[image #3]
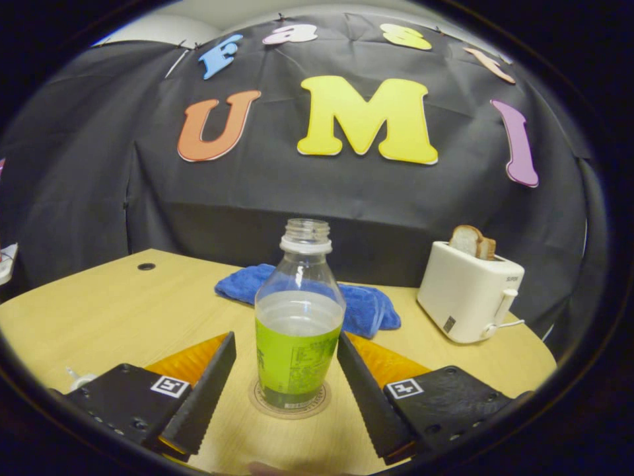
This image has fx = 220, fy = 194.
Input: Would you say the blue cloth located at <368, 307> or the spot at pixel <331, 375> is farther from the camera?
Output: blue cloth located at <368, 307>
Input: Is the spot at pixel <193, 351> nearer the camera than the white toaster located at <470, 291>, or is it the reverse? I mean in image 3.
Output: spot at pixel <193, 351>
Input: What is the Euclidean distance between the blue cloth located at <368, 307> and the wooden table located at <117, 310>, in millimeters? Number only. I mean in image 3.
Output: 477
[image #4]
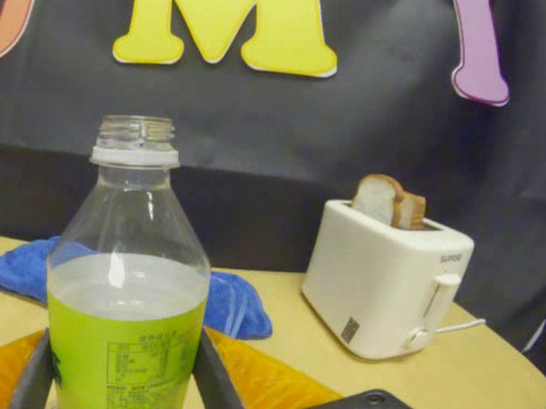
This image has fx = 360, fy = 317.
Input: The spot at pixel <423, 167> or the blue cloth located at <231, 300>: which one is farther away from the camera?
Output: spot at pixel <423, 167>
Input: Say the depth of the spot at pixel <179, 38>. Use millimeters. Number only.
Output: 513
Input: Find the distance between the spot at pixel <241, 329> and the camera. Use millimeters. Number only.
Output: 397
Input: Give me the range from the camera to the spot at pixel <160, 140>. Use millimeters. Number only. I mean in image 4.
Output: 113
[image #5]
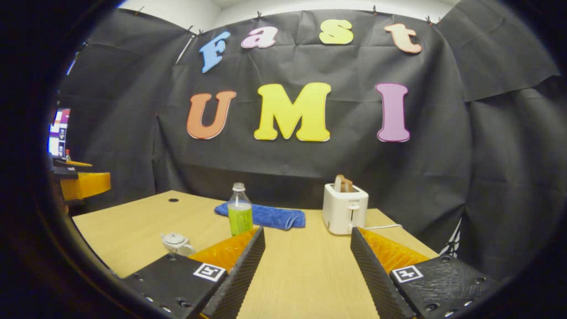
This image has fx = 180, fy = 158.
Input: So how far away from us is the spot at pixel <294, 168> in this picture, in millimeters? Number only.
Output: 828
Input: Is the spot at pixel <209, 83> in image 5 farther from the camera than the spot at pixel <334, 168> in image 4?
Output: yes
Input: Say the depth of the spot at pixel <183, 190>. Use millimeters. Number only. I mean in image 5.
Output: 1063
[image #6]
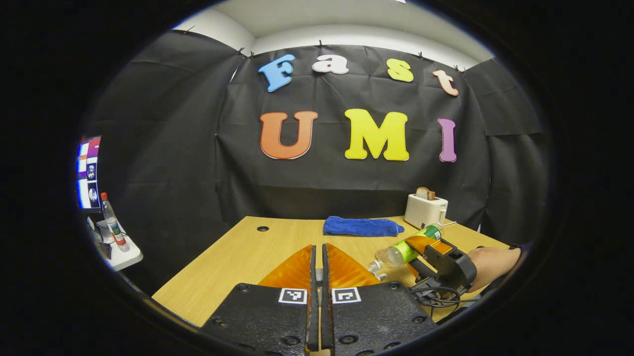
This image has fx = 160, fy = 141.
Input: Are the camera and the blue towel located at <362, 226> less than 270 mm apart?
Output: no
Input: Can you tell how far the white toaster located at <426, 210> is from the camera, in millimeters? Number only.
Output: 523
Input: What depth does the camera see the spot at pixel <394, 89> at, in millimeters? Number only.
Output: 674
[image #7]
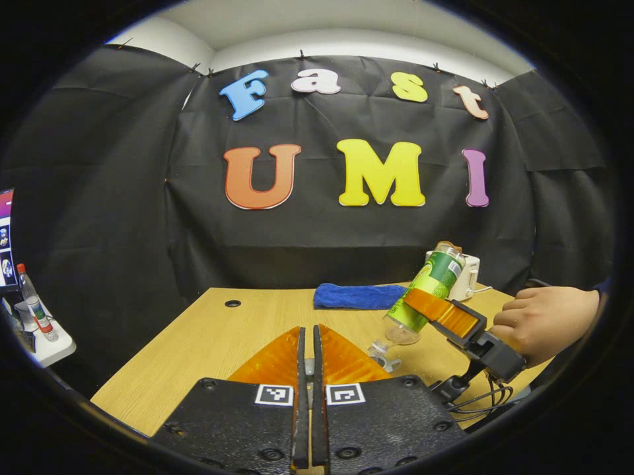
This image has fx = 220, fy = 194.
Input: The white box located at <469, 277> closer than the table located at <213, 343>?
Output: no
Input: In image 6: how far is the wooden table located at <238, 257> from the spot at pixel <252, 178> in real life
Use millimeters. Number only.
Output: 467
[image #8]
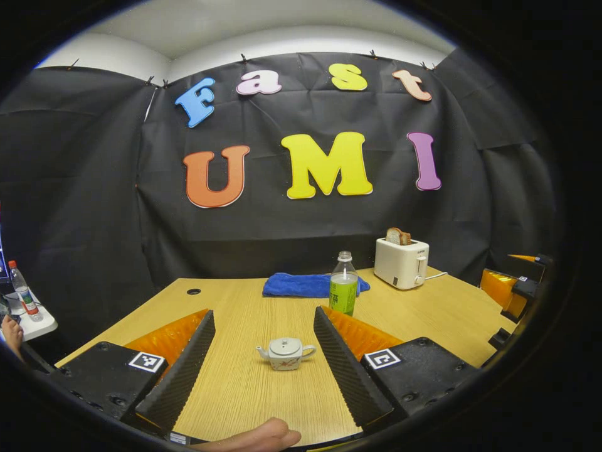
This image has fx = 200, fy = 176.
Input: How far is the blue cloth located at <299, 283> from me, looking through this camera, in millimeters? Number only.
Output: 618
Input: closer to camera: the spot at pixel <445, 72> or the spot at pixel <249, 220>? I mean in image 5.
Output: spot at pixel <249, 220>
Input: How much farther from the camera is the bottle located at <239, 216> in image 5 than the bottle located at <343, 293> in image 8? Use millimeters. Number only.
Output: 57
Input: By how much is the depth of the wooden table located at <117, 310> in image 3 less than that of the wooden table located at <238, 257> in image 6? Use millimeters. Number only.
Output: 133
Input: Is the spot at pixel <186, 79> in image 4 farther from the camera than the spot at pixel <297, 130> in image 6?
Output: no
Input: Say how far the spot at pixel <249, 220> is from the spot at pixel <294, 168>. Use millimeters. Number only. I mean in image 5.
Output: 439
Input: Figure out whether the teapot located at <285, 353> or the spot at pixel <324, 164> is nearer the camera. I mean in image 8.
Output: teapot located at <285, 353>
